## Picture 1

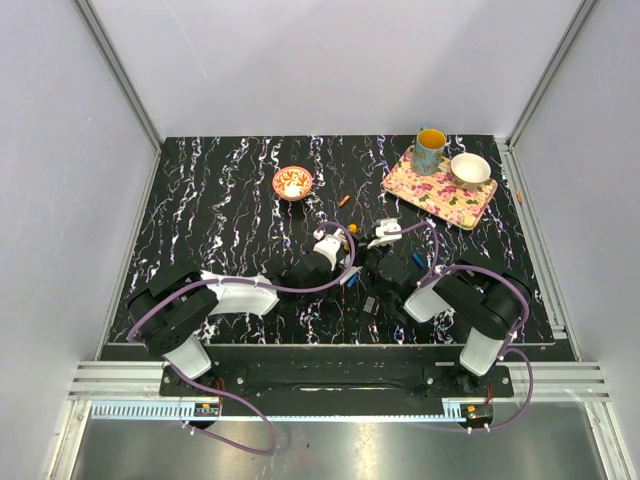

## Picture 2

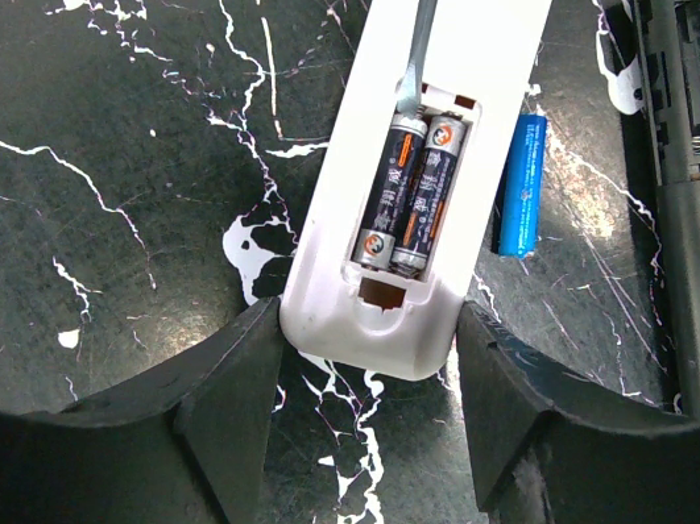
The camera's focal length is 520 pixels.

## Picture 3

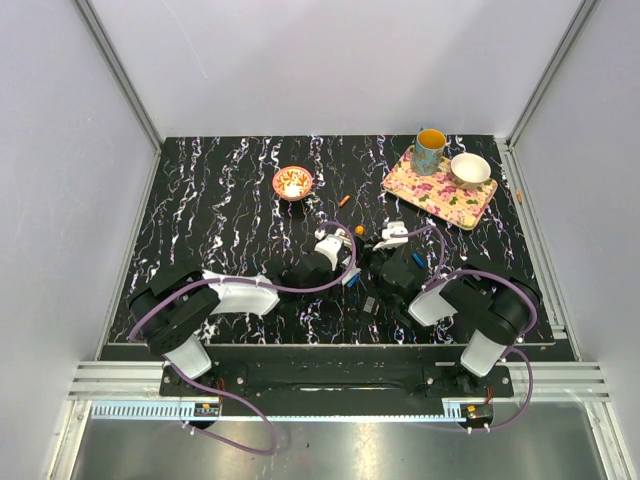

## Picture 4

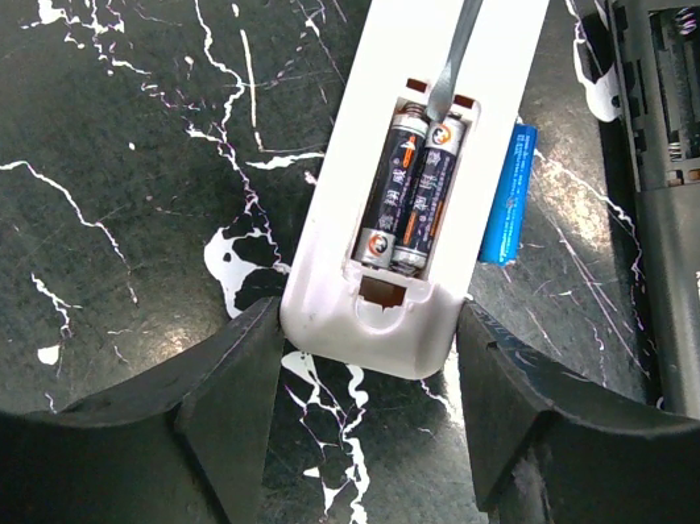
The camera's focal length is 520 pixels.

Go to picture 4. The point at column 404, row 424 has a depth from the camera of 16.0 centimetres.
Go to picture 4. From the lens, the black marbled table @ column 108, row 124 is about 14.8 centimetres away.
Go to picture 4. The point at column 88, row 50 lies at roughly 14.7 centimetres from the camera.
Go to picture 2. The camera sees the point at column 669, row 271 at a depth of 15.6 centimetres.
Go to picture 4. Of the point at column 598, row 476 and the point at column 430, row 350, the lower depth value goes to the point at column 598, row 476.
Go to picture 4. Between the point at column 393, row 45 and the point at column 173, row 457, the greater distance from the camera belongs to the point at column 393, row 45.
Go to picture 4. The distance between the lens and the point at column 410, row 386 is 15.9 centimetres.
